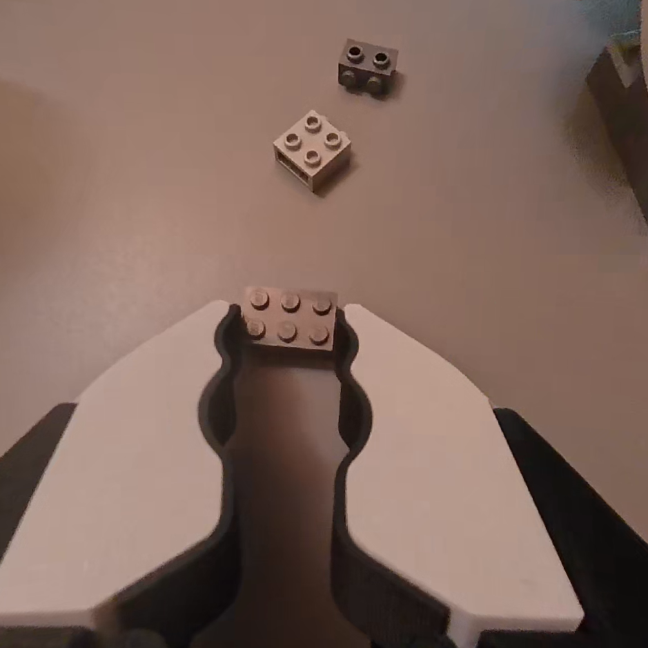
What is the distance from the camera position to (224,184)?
166 millimetres

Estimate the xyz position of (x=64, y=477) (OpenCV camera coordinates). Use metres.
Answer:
(-0.037, 0.022, 0.076)

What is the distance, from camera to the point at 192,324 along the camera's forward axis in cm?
11.3

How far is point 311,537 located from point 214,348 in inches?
2.30

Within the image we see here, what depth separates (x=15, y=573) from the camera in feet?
0.205

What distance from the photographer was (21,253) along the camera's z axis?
0.520 ft

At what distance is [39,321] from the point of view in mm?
152

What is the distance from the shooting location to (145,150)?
0.170 m

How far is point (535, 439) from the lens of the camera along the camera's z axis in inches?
3.49

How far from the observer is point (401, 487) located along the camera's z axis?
79 millimetres

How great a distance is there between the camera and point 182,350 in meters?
0.105

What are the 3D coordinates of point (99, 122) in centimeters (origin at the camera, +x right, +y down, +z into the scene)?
(-7.2, -6.3, 17.3)

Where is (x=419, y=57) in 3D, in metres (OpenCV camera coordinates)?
(0.028, -0.083, 0.181)
